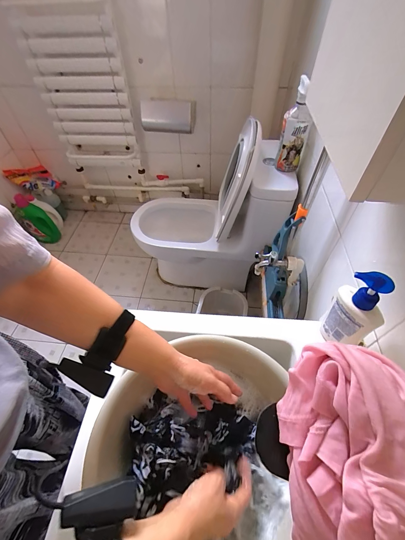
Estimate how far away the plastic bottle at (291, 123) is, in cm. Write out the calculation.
Edges: (307, 77), (283, 172)
Physical size ≈ 33.4 cm
Apparent size = √((307 − 283)² + (172 − 77)²) = 98 px
Focal length ≈ 250 px
Distance = focal length × physical size / apparent size = 250 × 33.4 / 98 = 85.2 cm
